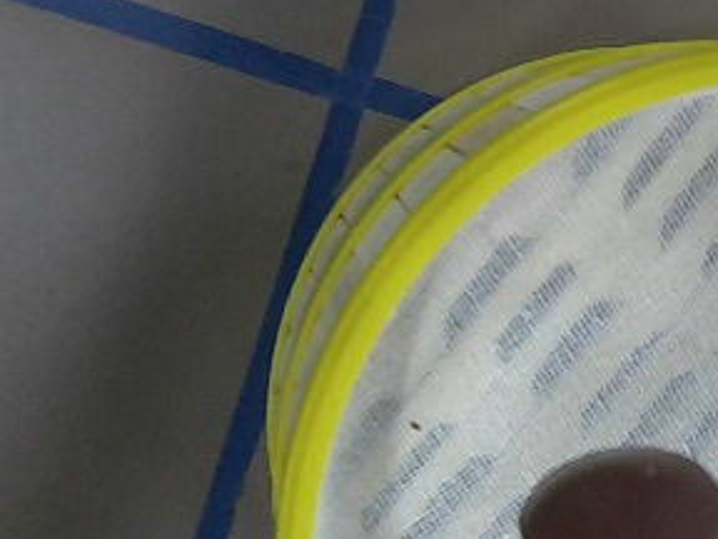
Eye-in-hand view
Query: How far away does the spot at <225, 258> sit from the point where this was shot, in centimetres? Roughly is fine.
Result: approximately 36 cm
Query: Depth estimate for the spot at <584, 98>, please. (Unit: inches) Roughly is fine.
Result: approximately 10 in
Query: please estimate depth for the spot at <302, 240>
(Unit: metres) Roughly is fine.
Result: approximately 0.36 m
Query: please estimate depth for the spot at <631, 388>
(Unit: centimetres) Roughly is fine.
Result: approximately 29 cm
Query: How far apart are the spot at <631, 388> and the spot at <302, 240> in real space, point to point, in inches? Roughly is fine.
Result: approximately 5 in
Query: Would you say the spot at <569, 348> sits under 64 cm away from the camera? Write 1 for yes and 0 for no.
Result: 1
